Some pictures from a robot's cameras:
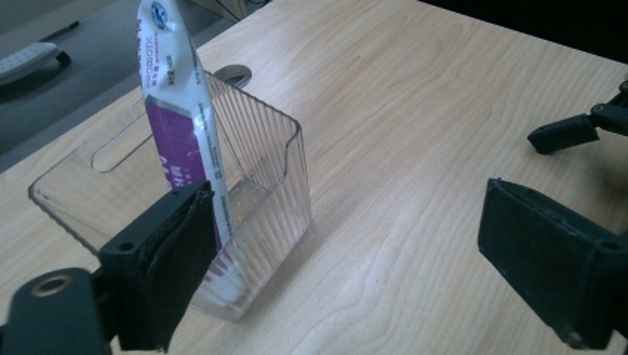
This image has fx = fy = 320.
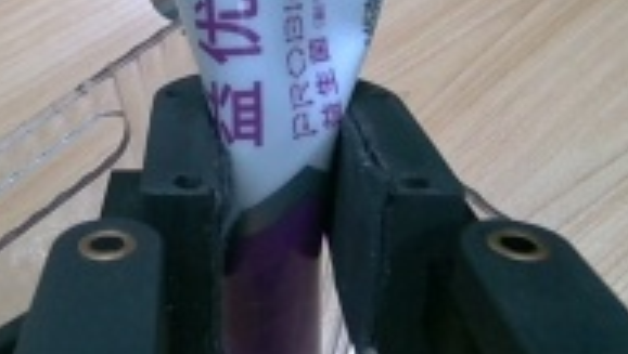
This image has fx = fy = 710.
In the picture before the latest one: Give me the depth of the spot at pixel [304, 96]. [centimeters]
33.6

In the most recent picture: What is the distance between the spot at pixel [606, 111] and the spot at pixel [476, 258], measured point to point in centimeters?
22.2

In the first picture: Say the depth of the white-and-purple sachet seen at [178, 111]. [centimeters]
18.0

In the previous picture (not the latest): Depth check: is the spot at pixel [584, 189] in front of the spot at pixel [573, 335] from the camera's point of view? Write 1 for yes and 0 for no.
0

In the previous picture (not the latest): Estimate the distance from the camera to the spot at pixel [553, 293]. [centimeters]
6.9

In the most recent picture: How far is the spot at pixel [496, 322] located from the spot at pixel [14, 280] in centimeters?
9.6

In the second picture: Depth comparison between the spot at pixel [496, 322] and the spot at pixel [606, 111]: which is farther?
spot at pixel [606, 111]

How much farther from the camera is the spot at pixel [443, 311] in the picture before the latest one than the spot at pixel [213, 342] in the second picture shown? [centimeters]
12.8

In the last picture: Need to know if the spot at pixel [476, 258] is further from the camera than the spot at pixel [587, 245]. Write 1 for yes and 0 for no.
0

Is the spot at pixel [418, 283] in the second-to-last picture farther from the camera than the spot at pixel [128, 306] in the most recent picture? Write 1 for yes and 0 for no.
1

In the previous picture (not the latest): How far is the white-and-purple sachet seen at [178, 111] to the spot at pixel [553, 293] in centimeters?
18.0

